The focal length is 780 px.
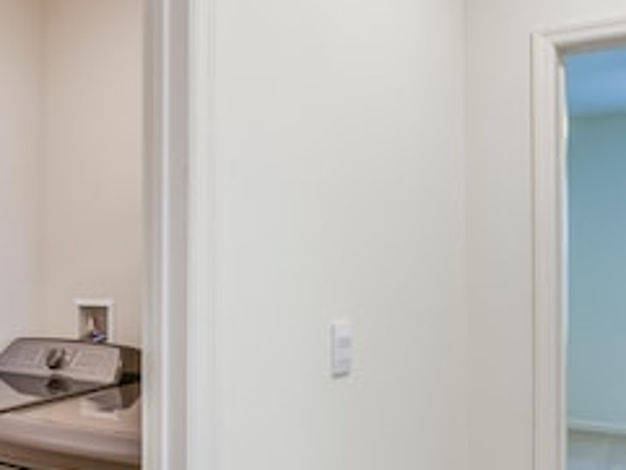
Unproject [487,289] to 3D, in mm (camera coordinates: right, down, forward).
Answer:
(572, 179, 2506)

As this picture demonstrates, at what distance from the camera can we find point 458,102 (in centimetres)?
254

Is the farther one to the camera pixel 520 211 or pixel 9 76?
pixel 9 76

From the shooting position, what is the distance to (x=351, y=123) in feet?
6.51

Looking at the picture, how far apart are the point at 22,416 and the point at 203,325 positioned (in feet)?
2.39

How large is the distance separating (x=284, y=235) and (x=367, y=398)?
0.55 metres

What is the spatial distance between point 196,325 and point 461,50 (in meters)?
1.50

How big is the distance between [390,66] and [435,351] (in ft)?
2.83

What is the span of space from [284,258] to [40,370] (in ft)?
5.06

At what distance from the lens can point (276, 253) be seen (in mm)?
1714

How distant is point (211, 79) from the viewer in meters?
1.54

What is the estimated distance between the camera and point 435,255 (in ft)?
7.79

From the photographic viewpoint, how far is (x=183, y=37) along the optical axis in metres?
1.49

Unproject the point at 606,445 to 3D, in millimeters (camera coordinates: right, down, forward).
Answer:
(2224, 1589, 5726)

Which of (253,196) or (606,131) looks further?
(606,131)

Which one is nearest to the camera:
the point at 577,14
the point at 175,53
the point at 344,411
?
the point at 175,53

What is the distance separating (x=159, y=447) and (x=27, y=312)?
6.15ft

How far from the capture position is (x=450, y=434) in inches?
96.2

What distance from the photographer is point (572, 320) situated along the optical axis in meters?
6.21

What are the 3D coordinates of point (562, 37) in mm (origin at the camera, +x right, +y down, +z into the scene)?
(771, -604, 2370)

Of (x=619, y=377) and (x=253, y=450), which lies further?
(x=619, y=377)

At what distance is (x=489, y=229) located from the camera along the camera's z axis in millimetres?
2509

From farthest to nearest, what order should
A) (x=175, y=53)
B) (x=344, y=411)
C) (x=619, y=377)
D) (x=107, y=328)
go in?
1. (x=619, y=377)
2. (x=107, y=328)
3. (x=344, y=411)
4. (x=175, y=53)
